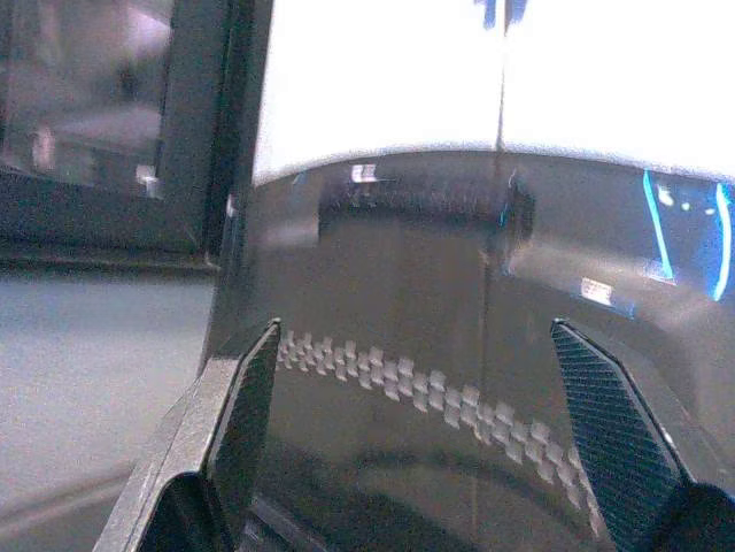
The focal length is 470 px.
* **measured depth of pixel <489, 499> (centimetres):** 26.5
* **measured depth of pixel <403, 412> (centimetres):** 30.6
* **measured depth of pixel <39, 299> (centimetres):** 47.0
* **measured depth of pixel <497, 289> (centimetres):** 26.0
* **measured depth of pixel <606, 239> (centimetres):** 22.4
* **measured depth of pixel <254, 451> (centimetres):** 8.9
